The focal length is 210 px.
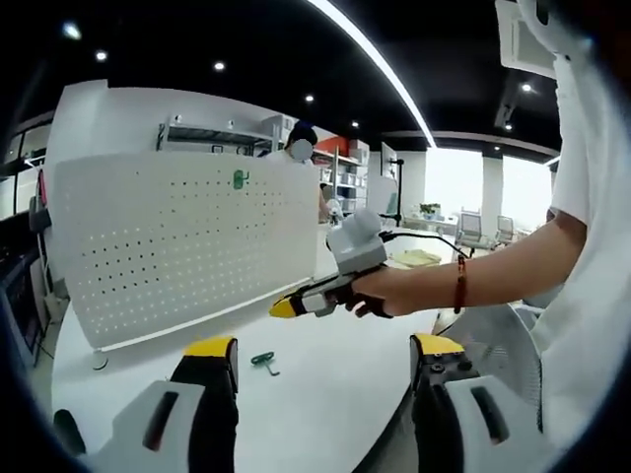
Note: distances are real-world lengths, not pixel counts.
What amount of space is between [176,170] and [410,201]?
5575 millimetres

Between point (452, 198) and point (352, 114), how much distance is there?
3.229 meters

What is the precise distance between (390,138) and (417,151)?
0.853m

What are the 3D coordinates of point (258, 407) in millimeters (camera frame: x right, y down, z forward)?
(-88, 237, 218)

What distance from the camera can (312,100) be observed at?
3.323 m

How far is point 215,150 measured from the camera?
2.516 meters

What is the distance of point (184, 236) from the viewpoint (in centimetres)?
35.6

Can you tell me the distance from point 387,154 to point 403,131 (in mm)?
3506

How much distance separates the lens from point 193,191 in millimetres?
354

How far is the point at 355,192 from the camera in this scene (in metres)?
4.683

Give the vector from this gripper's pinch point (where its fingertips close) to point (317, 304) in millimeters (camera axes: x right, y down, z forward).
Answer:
(-1, 31, 132)

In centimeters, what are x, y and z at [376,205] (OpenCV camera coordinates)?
(138.8, -89.3, 503.4)

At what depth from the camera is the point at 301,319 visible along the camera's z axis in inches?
18.14

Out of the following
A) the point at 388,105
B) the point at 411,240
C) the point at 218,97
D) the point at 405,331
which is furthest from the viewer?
the point at 388,105

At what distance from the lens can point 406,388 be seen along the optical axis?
25.3 cm

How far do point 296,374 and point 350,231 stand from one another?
25.0 cm

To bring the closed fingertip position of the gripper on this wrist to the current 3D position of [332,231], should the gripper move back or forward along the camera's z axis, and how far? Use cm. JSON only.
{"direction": "forward", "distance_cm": 14.2}

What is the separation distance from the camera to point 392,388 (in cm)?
25.7

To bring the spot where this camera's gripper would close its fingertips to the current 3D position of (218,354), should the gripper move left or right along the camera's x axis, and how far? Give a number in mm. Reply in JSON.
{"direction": "left", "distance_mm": 47}

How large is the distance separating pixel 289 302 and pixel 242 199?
28.5 cm

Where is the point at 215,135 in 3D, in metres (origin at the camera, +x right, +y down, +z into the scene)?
(-1.319, -1.328, 2.136)

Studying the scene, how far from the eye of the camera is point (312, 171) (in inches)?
24.48

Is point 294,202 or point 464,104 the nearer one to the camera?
point 294,202

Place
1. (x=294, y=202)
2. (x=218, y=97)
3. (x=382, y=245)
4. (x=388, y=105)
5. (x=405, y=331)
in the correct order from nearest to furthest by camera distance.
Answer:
(x=382, y=245) < (x=405, y=331) < (x=294, y=202) < (x=218, y=97) < (x=388, y=105)

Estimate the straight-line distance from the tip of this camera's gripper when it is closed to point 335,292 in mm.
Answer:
134

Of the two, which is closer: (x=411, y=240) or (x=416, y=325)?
(x=416, y=325)

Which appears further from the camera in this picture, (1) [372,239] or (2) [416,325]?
(2) [416,325]
